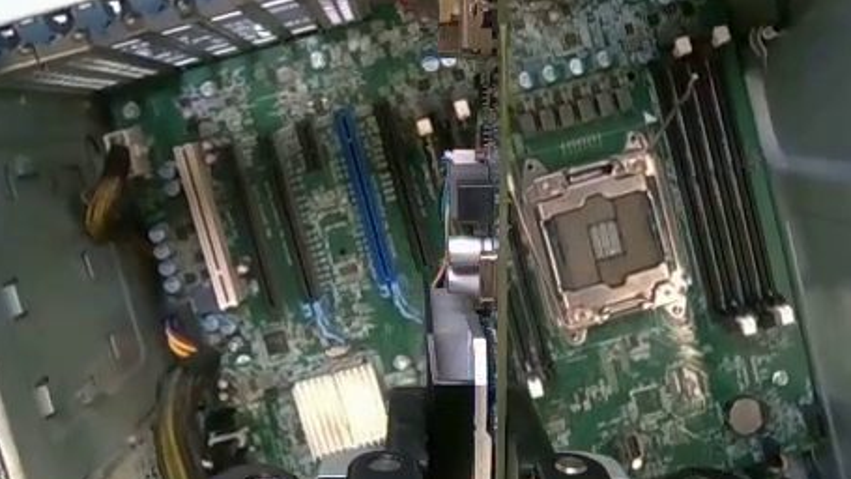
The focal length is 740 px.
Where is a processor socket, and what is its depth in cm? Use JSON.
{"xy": [597, 221], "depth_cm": 38.5}
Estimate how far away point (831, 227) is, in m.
0.342
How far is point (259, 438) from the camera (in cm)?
39.4
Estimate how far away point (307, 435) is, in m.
0.386
